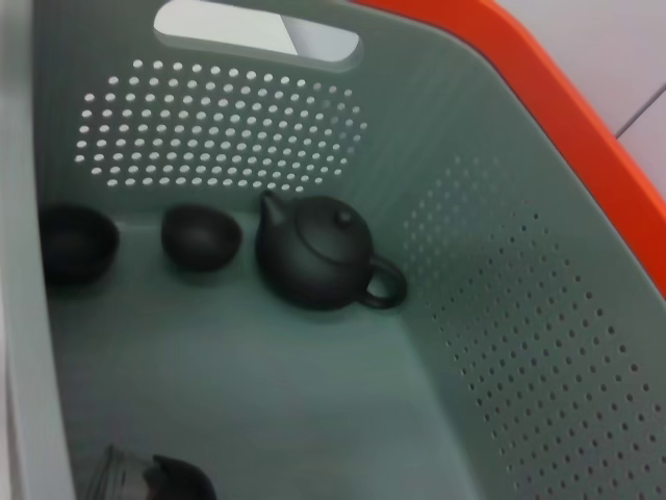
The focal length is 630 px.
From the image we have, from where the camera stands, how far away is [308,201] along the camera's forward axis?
41.0 centimetres

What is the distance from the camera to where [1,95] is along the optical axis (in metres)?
0.208

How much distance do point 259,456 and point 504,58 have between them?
0.849ft

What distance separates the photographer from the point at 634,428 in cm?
30.4

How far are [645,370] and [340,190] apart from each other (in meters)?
0.225

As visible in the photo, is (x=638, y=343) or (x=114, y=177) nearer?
(x=638, y=343)

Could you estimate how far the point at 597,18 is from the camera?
39.6 centimetres

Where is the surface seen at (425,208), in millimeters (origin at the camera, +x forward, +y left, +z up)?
(421, -57, 30)

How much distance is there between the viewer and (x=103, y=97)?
1.046 feet

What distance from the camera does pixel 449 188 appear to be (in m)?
0.402

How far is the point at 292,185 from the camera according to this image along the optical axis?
1.390ft

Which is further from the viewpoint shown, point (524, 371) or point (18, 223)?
point (524, 371)

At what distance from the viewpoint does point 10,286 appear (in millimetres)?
176

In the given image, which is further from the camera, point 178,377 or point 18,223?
point 178,377

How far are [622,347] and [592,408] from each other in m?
0.036

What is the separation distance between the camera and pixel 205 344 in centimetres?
37.0

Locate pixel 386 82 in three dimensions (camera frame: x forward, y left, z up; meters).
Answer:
(0.383, -0.028, 0.103)

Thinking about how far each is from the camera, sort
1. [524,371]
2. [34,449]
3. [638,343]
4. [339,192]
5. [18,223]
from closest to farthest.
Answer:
[34,449] → [18,223] → [638,343] → [524,371] → [339,192]

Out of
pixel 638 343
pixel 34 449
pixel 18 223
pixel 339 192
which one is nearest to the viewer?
pixel 34 449

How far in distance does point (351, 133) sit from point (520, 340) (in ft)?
0.546

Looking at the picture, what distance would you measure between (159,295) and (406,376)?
0.167 meters

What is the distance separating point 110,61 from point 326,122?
0.134 metres

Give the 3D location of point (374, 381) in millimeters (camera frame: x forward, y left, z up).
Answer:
(405, -22, -82)
